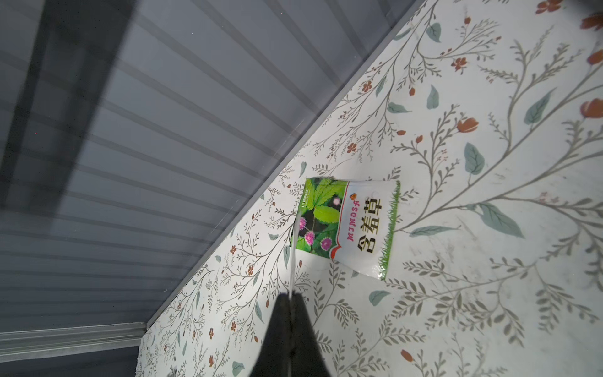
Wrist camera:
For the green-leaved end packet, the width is 10.1 centimeters.
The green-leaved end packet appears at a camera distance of 28.0 centimeters.
